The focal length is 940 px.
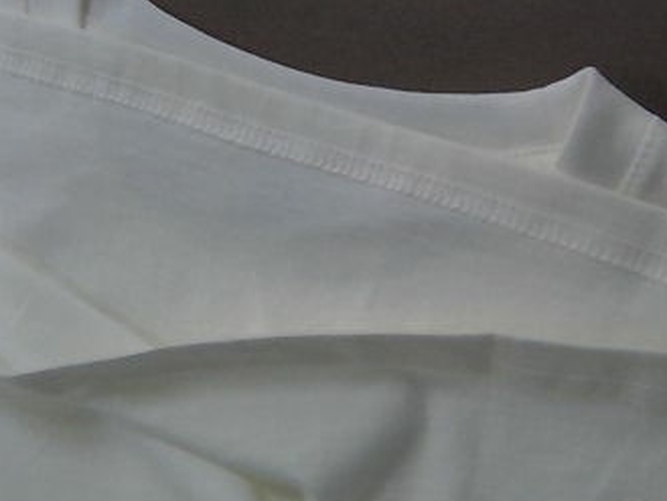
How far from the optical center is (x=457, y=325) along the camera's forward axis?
0.883ft

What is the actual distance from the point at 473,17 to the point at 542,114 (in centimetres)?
3.7

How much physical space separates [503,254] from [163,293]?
106 mm

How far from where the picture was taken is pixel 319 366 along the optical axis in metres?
0.280

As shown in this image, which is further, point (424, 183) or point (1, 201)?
point (1, 201)

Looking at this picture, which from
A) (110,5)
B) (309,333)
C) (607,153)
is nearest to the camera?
(607,153)

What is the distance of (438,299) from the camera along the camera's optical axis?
0.271 metres

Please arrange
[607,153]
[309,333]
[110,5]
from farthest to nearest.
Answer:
1. [110,5]
2. [309,333]
3. [607,153]

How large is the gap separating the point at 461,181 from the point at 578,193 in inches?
1.31

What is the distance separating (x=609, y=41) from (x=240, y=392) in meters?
0.150

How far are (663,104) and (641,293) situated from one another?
54 millimetres

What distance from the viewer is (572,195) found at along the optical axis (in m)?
0.259

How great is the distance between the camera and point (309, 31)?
288 millimetres

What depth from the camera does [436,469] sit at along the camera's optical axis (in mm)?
271

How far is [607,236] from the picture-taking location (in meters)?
0.257

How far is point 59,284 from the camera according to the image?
0.995 ft

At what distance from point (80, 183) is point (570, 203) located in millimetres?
152

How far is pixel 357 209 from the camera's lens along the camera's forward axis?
0.275 metres

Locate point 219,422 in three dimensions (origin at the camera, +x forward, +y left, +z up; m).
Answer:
(0.289, 0.034, -0.052)

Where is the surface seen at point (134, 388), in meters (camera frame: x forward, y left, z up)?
(0.297, 0.061, -0.043)

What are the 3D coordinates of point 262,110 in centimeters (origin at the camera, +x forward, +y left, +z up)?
(28.3, 2.1, 4.2)

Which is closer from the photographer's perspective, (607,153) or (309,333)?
(607,153)
